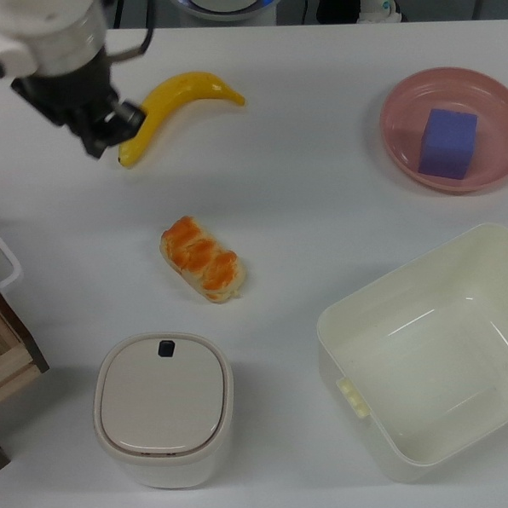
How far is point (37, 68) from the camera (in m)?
0.57
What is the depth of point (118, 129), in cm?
68.7
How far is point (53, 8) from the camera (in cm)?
52.6
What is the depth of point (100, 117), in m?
0.68
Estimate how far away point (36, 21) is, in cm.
52.9
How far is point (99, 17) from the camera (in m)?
0.57
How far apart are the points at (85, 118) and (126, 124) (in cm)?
3.6
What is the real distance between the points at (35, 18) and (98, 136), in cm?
20.9
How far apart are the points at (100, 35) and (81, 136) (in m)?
0.17
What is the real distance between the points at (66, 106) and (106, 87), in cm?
3.7
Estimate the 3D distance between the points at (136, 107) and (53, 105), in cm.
7.8
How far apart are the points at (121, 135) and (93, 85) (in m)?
0.07
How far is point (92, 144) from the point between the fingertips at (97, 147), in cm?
2.8
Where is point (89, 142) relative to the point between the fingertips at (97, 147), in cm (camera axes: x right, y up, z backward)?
0.0, -0.2, 3.1
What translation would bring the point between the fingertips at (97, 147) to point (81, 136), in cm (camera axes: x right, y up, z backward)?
-0.7, 0.3, 3.4
